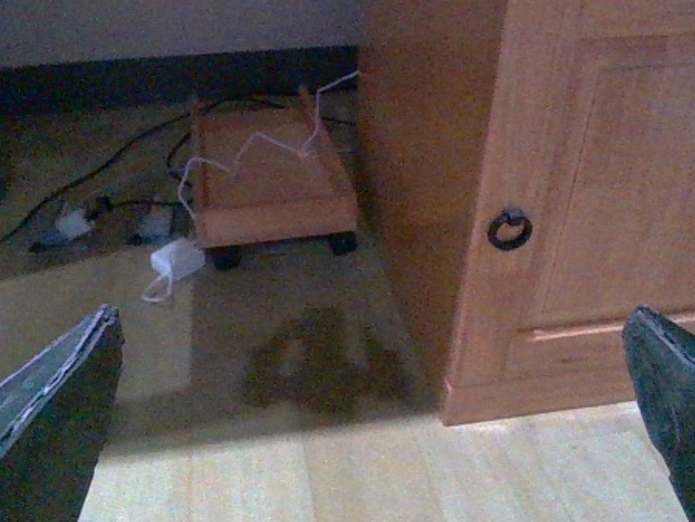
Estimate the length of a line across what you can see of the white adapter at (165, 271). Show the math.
Real size ≈ 10.4 cm
Edges: (143, 293), (194, 244)
Size in the image = √((194 − 143)² + (293 − 244)²) = 71 px
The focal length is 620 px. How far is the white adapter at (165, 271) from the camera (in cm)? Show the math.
Depth = focal length × real size / size in the image = 620 × 10.4 / 71 = 90.8 cm
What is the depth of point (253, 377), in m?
0.782
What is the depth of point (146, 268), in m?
0.943
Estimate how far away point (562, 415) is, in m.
0.708
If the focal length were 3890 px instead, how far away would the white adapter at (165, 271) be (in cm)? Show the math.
Depth = focal length × real size / size in the image = 3890 × 10.4 / 71 = 569.8 cm
